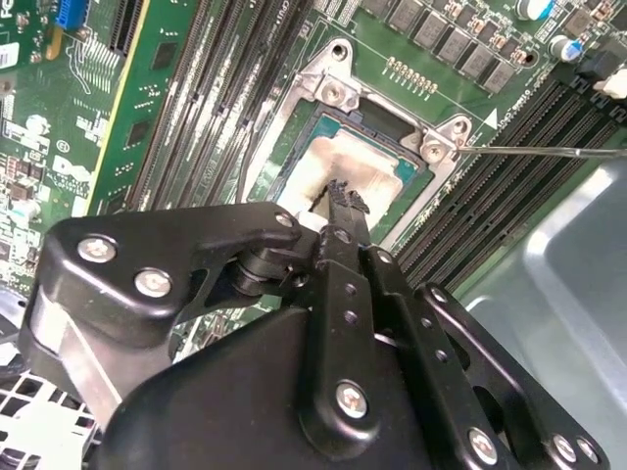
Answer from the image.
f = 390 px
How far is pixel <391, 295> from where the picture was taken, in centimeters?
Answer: ~10.4 centimeters
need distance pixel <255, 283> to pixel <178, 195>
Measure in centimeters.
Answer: ~8.3 centimeters
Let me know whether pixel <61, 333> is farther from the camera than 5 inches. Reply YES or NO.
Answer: NO
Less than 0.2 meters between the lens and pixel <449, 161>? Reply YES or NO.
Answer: YES
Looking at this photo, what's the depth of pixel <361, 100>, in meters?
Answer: ~0.148 meters
